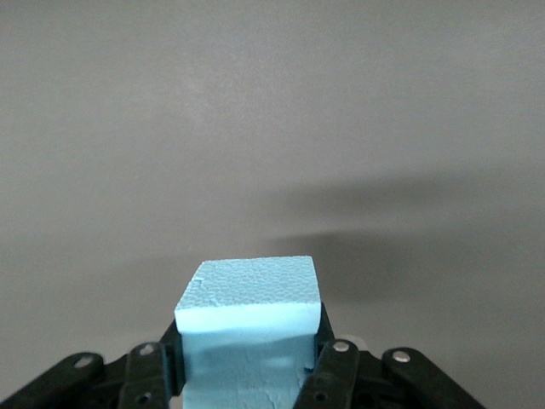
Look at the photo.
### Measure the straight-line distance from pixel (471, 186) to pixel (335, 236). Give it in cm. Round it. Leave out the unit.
13

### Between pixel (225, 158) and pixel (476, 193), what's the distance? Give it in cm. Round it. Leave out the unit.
23

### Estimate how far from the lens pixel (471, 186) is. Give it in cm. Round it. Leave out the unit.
30

